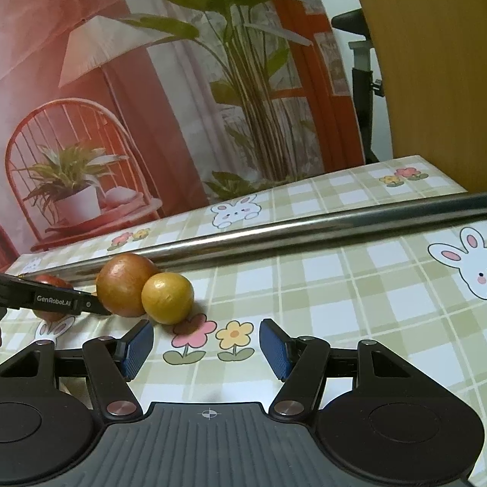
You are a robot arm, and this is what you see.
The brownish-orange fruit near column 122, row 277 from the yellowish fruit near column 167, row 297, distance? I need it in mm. 53 mm.
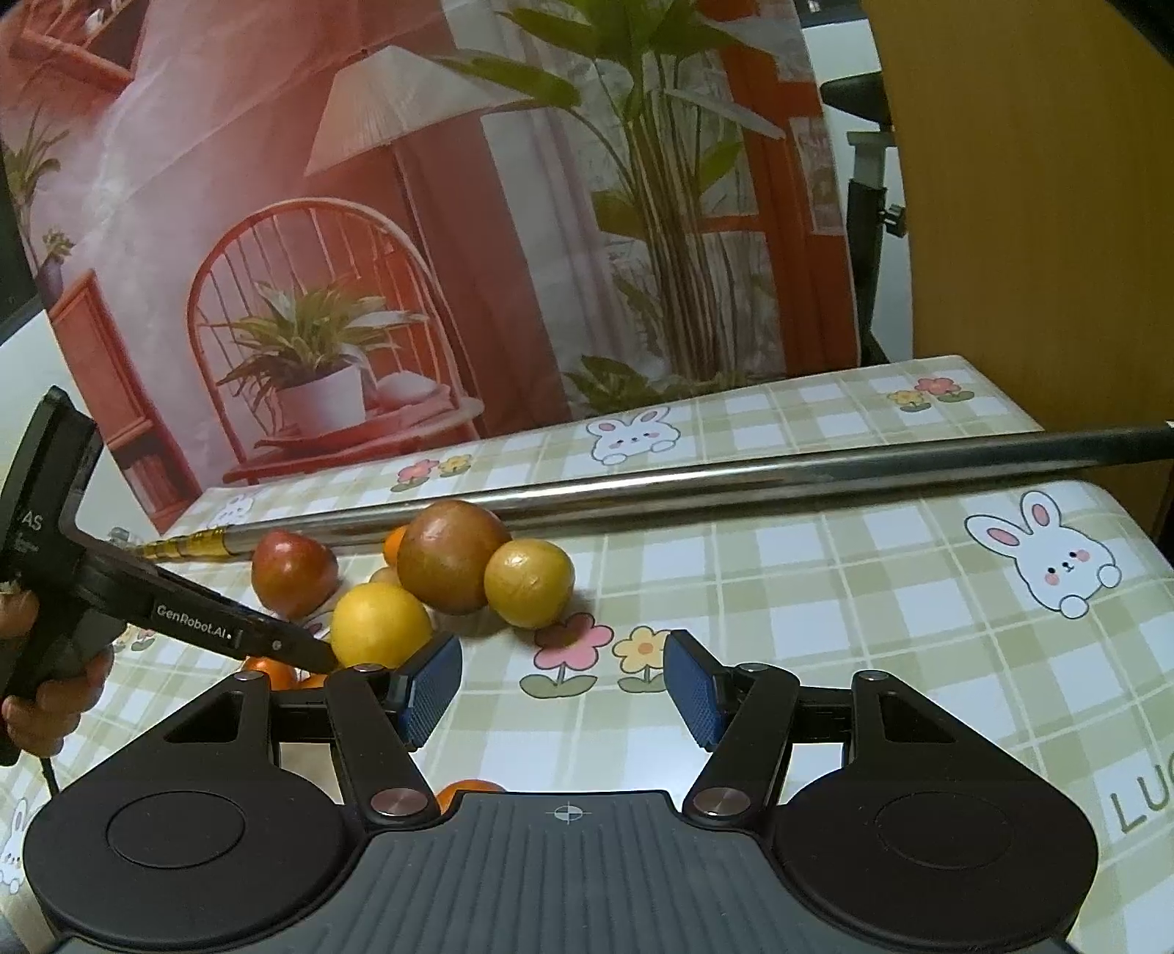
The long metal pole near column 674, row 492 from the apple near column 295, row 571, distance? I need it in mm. 253 mm.
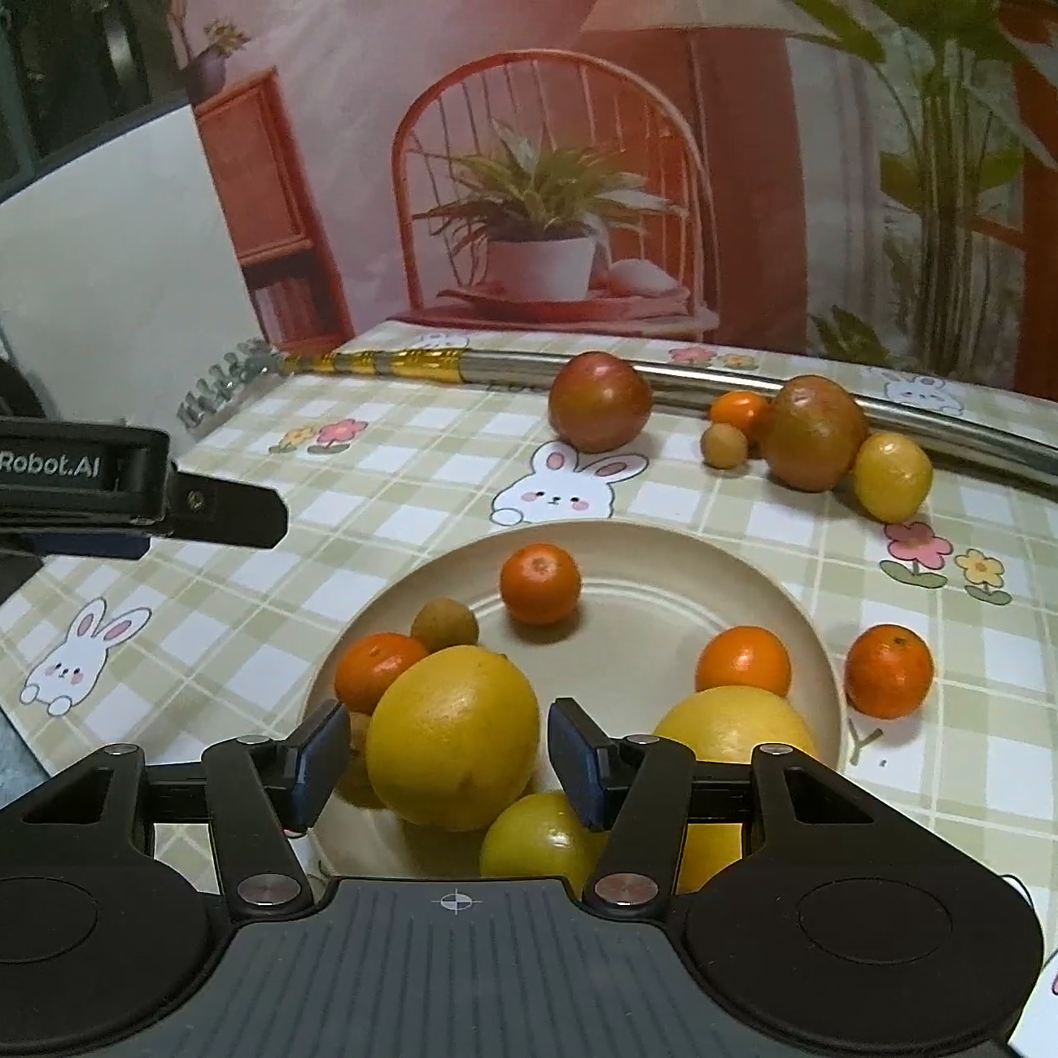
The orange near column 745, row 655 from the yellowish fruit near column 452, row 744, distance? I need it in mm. 107 mm.
